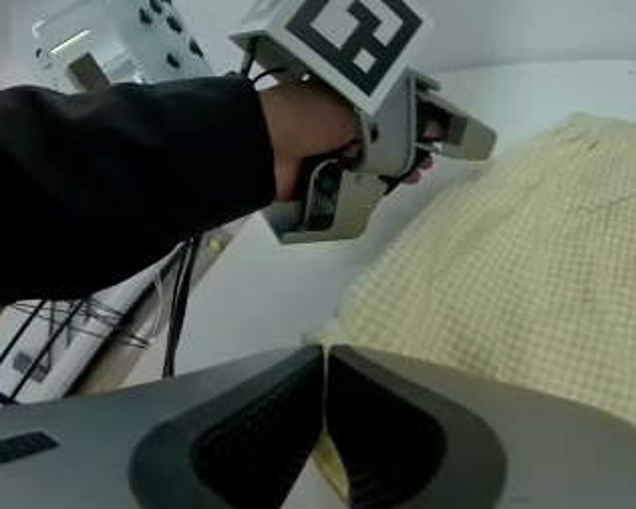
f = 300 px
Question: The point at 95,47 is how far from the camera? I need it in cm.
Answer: approx. 324.8 centimeters

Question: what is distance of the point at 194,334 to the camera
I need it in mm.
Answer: approx. 340 millimeters

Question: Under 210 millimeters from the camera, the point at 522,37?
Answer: no

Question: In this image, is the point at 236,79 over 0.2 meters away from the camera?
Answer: no

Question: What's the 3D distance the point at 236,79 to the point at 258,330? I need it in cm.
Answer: approx. 23.1 centimeters

